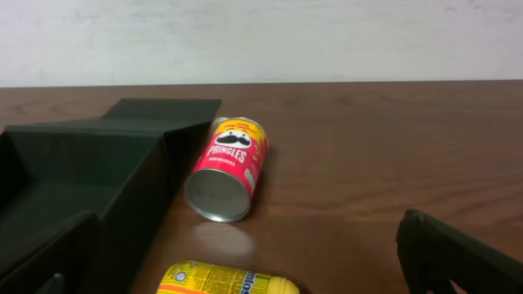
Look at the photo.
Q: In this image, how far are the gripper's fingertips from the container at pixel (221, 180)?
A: ~7.9 inches
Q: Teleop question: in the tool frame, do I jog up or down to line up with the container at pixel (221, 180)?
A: down
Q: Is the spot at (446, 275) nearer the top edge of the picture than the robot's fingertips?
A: no
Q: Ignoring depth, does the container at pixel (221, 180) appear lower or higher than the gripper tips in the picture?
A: higher
